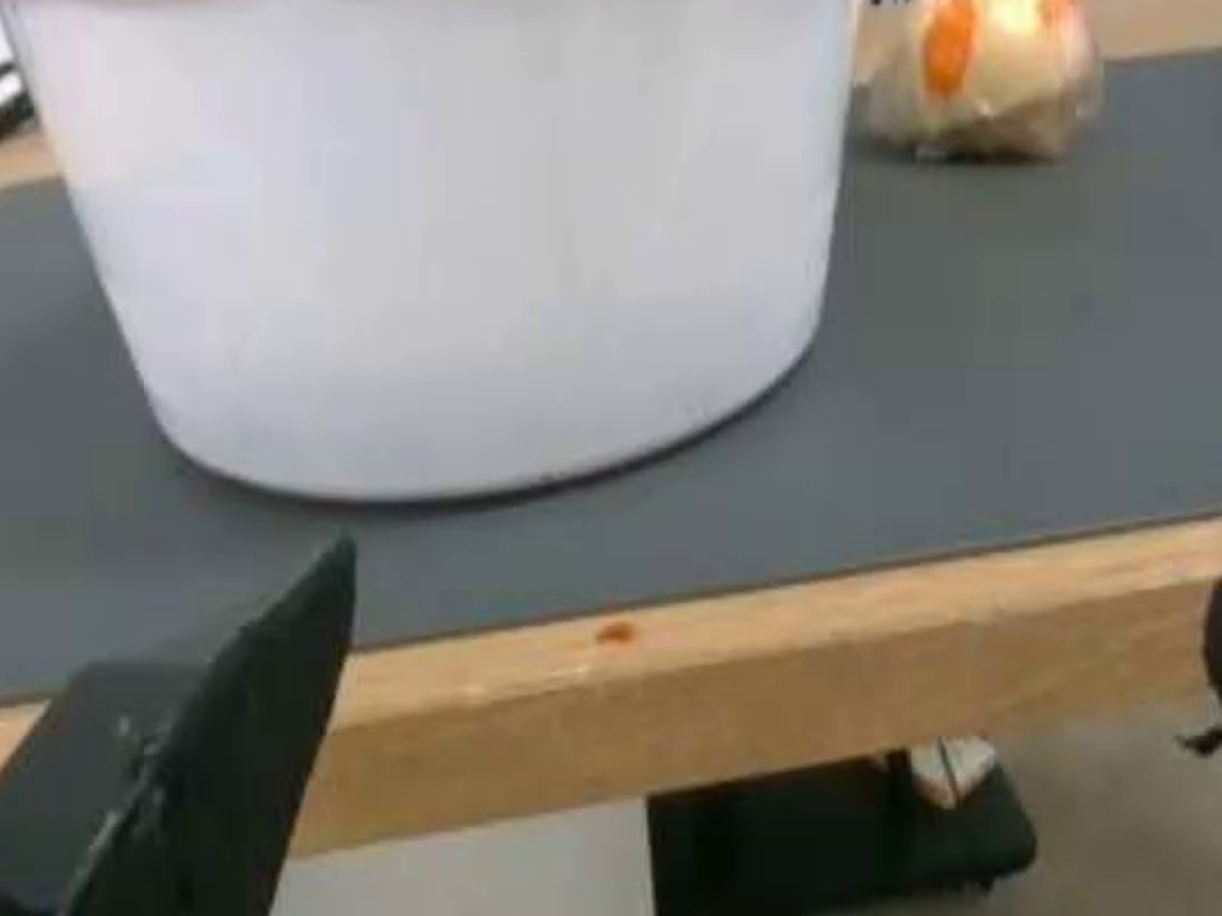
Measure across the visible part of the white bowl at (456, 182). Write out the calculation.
Actual size ~ 18.0 cm
Edges: (86, 232), (840, 131)
Size in the image = sqrt((840 - 86)**2 + (232 - 131)**2) = 761 px
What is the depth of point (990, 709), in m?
0.238
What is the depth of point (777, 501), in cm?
25.8
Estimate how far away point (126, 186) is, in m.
0.240
